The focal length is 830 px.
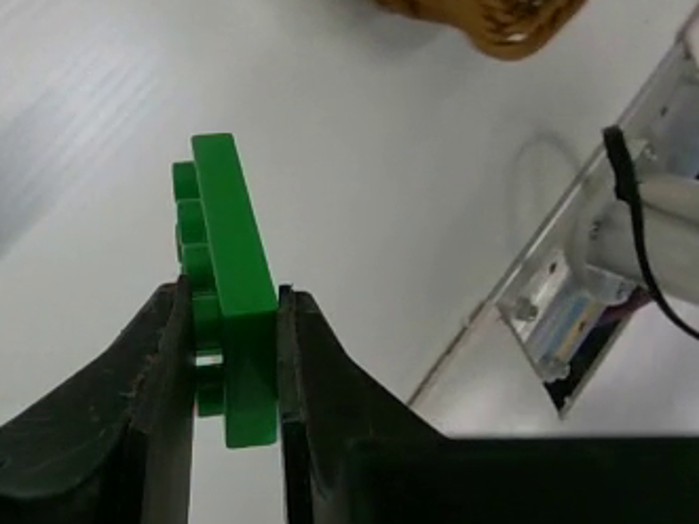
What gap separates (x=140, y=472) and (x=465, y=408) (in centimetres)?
39.4

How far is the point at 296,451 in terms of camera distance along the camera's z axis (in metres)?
0.080

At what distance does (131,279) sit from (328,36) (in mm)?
121

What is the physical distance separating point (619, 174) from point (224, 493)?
0.259 meters

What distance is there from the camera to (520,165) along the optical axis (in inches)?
16.98

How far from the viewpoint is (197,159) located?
0.174 meters

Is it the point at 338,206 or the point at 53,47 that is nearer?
the point at 53,47

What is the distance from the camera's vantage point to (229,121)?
30.0 centimetres

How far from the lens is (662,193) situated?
459 mm

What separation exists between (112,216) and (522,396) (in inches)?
11.57

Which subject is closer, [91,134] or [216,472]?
[91,134]

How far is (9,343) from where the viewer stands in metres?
0.269

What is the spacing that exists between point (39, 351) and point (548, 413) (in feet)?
1.099

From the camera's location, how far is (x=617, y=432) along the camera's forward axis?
593mm

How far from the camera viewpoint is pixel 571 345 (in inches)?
20.11

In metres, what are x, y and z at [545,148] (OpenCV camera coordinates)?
(0.102, -0.060, 0.441)

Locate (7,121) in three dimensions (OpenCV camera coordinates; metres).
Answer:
(-0.105, -0.043, 0.244)

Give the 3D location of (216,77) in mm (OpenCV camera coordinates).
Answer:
(-48, -66, 290)

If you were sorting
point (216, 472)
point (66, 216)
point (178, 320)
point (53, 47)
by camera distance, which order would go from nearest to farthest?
point (178, 320) → point (53, 47) → point (66, 216) → point (216, 472)

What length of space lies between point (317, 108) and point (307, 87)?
1.1cm

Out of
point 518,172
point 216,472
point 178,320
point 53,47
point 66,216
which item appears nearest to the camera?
point 178,320

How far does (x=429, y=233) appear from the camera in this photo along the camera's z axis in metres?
0.399
